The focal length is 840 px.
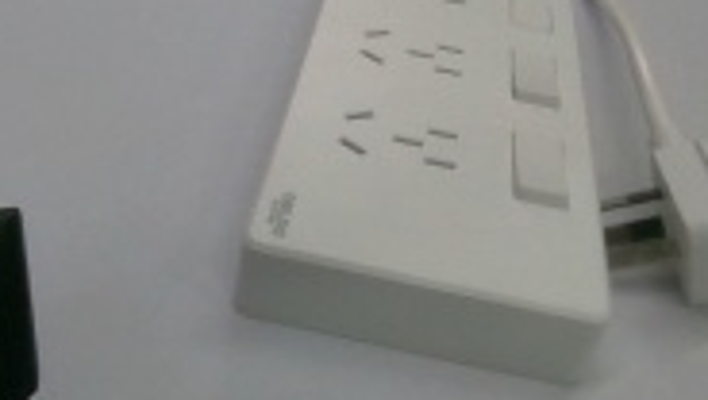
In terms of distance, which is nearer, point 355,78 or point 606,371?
point 606,371

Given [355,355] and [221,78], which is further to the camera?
[221,78]

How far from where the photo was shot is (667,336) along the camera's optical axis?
224mm

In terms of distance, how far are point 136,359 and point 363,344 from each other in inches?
2.15

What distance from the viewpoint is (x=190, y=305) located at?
205 mm

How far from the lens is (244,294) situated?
0.201 meters

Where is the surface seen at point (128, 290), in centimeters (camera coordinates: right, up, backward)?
(-5.7, -2.3, -20.6)

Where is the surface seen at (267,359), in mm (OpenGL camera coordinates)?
(-21, -38, -197)

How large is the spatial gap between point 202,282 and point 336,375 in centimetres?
4.2

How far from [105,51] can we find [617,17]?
0.619ft

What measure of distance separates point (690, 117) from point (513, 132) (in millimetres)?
100

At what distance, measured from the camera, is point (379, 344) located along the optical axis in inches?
8.10

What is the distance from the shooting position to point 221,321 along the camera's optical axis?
203 mm

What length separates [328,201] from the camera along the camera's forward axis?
0.204 metres

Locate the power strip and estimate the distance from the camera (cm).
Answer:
(436, 148), 22.6 cm

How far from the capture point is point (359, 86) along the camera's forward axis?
0.792ft

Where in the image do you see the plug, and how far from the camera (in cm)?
(706, 217), 21.1 cm

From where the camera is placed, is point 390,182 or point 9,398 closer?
point 9,398

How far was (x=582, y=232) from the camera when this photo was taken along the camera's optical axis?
21.0 centimetres
